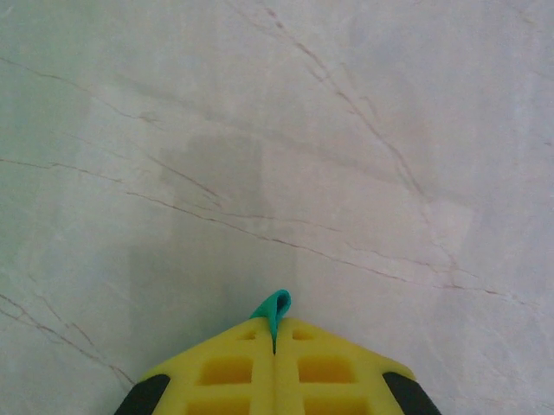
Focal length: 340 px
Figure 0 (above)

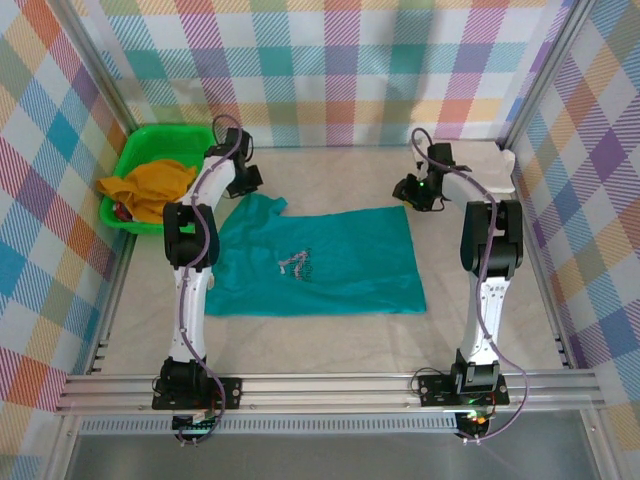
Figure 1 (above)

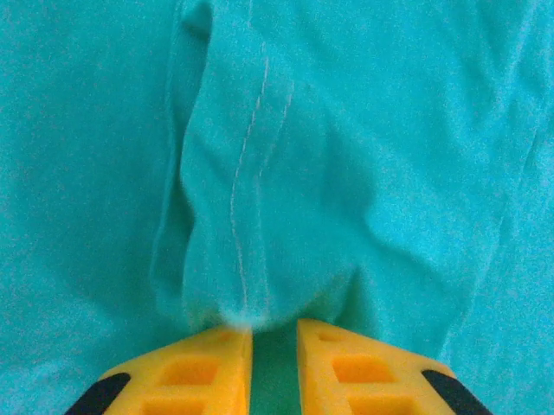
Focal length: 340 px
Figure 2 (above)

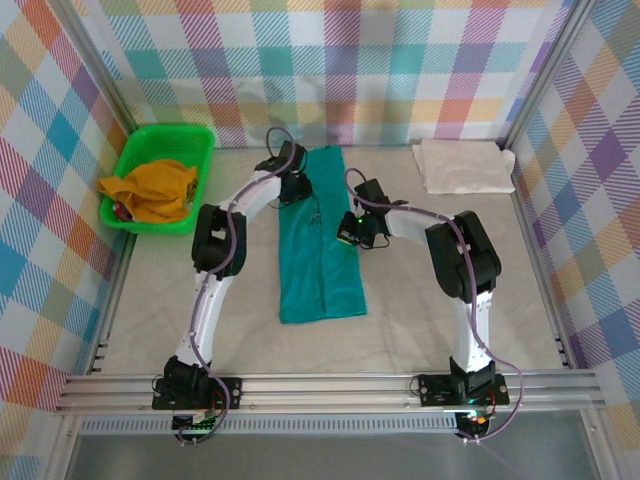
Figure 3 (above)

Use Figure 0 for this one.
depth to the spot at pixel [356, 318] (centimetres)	11.5
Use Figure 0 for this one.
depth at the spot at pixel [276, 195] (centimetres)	10.6
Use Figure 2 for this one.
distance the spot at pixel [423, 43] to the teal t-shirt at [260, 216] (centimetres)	7.7
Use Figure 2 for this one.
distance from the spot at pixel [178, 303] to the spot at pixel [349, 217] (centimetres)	5.3
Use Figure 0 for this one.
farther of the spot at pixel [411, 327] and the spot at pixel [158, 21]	spot at pixel [411, 327]
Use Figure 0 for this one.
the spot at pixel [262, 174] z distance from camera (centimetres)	10.4
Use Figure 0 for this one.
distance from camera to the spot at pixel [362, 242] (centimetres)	11.2
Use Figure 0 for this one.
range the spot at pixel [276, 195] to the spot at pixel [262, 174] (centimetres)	0.8
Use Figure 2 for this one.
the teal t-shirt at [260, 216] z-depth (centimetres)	9.4
